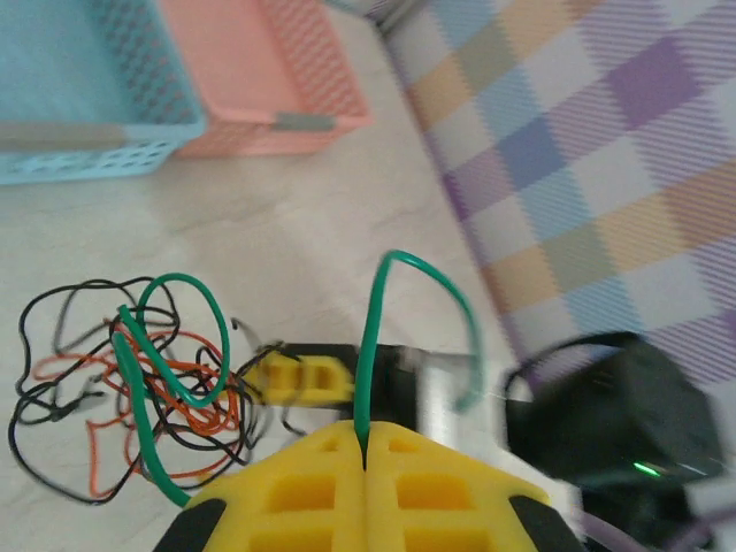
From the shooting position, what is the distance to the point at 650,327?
627 millimetres

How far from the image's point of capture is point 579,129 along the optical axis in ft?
2.120

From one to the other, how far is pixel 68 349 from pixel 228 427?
4.71 inches

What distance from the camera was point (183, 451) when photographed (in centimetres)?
31.9

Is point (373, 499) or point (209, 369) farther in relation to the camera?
point (209, 369)

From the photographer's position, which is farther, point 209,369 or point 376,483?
point 209,369

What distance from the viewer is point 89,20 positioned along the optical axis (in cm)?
38.1

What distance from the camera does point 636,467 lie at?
0.184 metres

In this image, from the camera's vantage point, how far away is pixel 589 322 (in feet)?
2.224

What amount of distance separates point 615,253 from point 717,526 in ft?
1.549

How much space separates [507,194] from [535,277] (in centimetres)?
14.0

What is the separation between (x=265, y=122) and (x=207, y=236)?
10.9cm

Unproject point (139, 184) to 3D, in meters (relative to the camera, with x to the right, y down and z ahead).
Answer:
(-0.182, -0.076, 0.368)

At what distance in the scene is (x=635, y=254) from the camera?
0.625m

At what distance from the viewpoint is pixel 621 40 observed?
1.956 ft

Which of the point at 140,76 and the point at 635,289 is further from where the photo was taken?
the point at 635,289

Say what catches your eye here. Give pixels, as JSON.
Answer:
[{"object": "green cable", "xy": [370, 334]}]

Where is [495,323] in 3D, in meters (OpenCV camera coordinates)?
(0.200, 0.069, 0.677)
